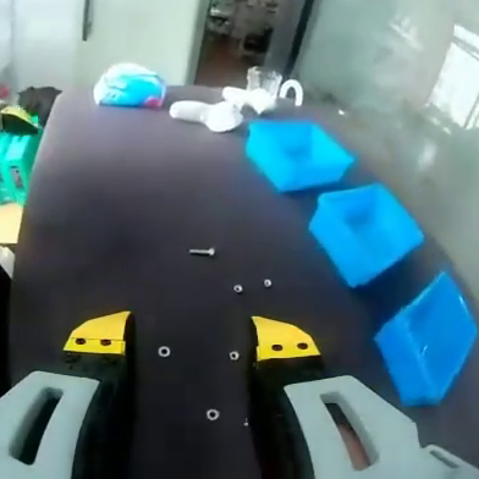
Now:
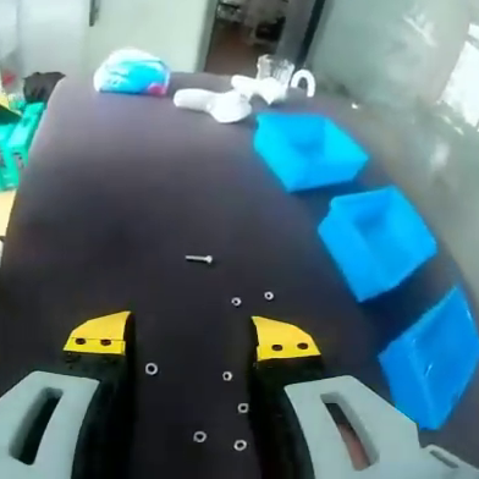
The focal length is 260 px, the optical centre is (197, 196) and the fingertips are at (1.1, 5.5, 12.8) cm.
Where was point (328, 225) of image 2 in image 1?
[317, 221]
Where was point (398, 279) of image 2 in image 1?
[387, 265]
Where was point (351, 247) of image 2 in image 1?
[340, 239]
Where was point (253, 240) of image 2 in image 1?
[249, 236]
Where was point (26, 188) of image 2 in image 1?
[35, 194]
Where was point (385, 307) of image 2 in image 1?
[376, 291]
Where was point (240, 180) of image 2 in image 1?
[234, 183]
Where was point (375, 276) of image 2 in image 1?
[365, 264]
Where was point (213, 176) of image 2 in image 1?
[209, 180]
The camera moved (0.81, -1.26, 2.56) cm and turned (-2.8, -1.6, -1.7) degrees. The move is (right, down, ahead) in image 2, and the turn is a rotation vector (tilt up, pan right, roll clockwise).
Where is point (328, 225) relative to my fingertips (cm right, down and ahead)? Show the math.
In image 1: (317, 221)
Lens distortion: significant, but it mostly cancels in the depth
With the camera's turn undone = (317, 221) rotated by (2.8, 1.6, 1.7) degrees = (325, 212)
Parallax in y = 212 - 225 = -13 px
Pixels from centre = 212 - 196 = 16 px
Depth = (focal length * move down - pixels from centre * move ahead) / parallax = (260 * (-1.26) - 16 * 2.56) / (-13) = (-327.6 - 40.96) / (-13) = -368.56 / (-13) = 28.4 cm
Right of the camera ~ 15.7 cm
Down from the camera ~ 3.4 cm
From the fingertips = (right, down, depth) - fingertips = (15.7, 3.4, 28.4) - (1.1, 5.5, 12.8) = (14.6, -2.1, 15.6) cm
Is that point where the fingertips would close? no
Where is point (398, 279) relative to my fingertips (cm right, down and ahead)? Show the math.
In image 1: (387, 265)
Lens distortion: too large to triangulate
Estimated depth ~ 20.1 cm
Right of the camera ~ 21.0 cm
Down from the camera ~ 8.6 cm
From the fingertips = (right, down, depth) - fingertips = (21.0, 8.6, 20.1) - (1.1, 5.5, 12.8) = (19.9, 3.1, 7.3) cm
Is that point where the fingertips would close? no
